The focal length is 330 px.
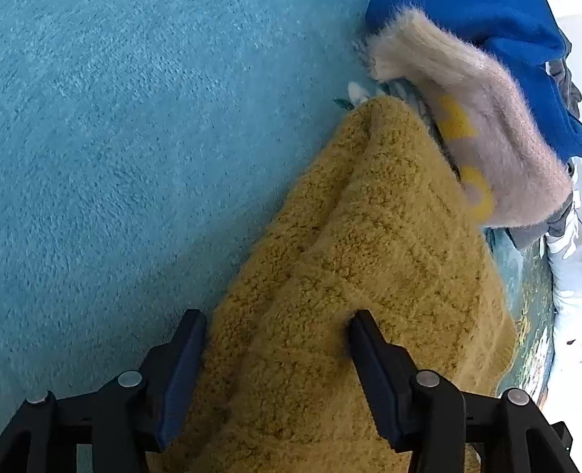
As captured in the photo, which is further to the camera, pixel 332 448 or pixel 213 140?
pixel 213 140

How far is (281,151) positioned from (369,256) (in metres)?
0.067

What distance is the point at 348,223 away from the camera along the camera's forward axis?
0.388 feet

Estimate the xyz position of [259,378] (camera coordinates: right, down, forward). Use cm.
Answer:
(-1.0, 4.6, 9.8)

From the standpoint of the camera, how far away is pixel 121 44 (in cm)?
10.2

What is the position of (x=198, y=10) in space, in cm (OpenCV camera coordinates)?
(-4.2, -10.6, 12.1)

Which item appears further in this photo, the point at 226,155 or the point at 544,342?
the point at 544,342

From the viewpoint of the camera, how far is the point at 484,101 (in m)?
0.134

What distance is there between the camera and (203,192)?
0.127 meters

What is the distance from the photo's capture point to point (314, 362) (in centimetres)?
10.0

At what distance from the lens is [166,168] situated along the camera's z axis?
4.63 inches

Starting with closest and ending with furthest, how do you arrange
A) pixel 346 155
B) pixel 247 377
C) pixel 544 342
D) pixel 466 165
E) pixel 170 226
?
pixel 247 377, pixel 170 226, pixel 346 155, pixel 466 165, pixel 544 342

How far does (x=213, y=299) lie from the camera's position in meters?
0.131

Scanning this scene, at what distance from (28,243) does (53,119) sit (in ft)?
0.151

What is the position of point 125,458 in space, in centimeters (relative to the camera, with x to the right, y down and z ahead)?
(-3.2, 4.5, 4.7)

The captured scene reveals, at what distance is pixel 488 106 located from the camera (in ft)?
0.440

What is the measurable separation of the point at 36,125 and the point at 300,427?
5.53 inches

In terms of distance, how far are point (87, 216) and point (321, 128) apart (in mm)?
121

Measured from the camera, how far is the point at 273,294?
115mm

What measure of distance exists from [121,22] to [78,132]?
0.172 ft

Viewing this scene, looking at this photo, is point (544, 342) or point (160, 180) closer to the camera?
point (160, 180)

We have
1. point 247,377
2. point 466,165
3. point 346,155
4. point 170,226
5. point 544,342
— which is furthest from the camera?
point 544,342

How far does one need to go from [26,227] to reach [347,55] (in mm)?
190
